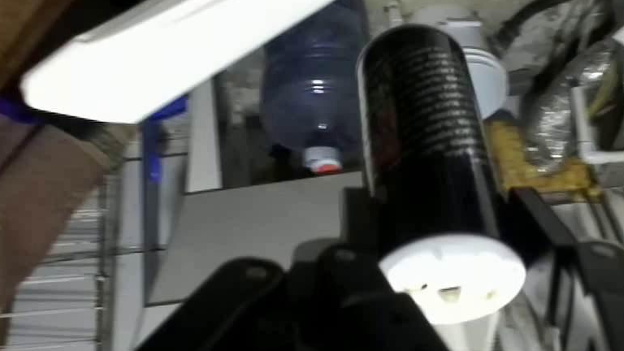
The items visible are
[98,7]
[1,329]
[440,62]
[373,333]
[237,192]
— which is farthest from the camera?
[1,329]

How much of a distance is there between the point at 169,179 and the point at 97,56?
4.131ft

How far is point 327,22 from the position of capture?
134.4 centimetres

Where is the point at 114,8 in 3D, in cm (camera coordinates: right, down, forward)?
(-21.2, -18.0, 64.1)

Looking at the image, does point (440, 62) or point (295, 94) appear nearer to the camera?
point (440, 62)

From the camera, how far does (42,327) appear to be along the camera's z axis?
57.59 inches

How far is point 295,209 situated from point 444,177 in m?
0.92

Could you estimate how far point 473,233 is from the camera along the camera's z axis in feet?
0.46

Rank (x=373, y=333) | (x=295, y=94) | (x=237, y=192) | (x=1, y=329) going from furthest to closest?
(x=1, y=329), (x=295, y=94), (x=237, y=192), (x=373, y=333)

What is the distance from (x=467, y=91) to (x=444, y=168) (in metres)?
0.04

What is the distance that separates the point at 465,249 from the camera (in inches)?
5.56

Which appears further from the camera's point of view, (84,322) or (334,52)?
(84,322)

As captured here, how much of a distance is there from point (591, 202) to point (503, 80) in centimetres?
46.7

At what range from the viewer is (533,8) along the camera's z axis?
1.45m

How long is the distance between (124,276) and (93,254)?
0.10m

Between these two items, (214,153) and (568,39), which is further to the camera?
(568,39)

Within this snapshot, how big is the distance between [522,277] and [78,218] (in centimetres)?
155.7

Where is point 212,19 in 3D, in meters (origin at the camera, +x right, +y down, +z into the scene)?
(-0.066, -0.104, 0.394)

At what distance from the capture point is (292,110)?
1.28 m

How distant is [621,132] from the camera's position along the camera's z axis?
135.9 cm

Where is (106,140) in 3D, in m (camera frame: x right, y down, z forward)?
(-0.476, -0.081, 1.405)

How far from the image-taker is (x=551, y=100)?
4.707ft

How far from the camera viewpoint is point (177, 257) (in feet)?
3.57
